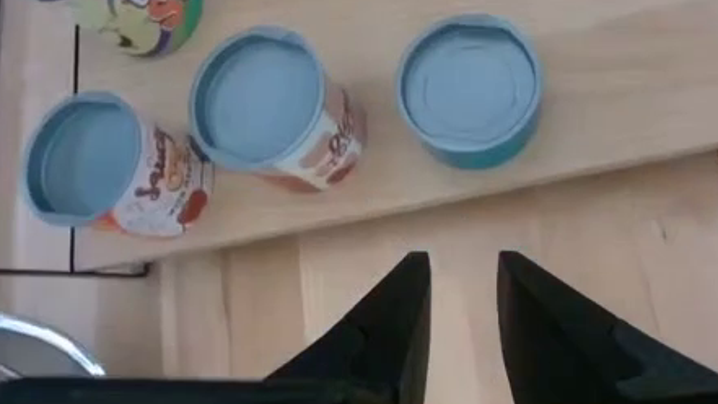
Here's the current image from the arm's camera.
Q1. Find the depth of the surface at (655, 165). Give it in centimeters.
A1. about 26.4 cm

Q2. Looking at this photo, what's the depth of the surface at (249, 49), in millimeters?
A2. about 241 mm

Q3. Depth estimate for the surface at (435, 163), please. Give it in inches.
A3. about 10.0 in

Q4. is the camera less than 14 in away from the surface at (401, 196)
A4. yes

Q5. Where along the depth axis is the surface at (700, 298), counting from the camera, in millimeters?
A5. about 244 mm

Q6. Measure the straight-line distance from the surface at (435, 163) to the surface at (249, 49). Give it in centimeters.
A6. about 10.1 cm

